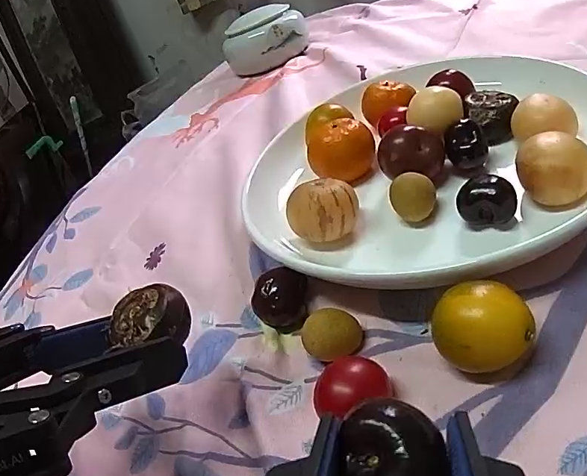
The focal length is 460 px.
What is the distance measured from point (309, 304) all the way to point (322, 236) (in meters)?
0.04

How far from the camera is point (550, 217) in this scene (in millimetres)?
212

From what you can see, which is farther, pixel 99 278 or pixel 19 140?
pixel 19 140

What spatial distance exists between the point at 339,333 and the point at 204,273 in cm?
14.5

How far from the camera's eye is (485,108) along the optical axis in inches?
10.92

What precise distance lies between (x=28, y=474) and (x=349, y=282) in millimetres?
156

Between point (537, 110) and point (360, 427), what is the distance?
0.23 m

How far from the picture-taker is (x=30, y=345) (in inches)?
7.10

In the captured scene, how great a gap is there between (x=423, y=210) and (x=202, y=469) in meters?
0.18

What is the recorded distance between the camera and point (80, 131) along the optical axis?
172.0 centimetres

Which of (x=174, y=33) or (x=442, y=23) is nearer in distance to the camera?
(x=442, y=23)

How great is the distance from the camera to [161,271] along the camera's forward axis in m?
0.35

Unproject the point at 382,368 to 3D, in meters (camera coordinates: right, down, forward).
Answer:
(0.036, 0.053, 0.179)

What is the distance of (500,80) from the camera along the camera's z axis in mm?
326

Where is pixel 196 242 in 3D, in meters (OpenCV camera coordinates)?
(-0.077, 0.002, 0.359)

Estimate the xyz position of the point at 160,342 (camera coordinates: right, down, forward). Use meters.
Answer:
(-0.052, 0.037, 0.167)

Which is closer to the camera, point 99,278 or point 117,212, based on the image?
point 99,278

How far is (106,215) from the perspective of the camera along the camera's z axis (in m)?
0.50

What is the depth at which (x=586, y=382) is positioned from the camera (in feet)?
0.48

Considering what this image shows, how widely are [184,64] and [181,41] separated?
41.1cm

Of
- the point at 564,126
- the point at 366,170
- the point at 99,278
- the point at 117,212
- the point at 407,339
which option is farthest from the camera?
the point at 117,212

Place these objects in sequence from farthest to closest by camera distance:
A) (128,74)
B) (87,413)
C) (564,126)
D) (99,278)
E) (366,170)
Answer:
(128,74)
(99,278)
(366,170)
(564,126)
(87,413)

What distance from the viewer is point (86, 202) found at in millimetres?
548
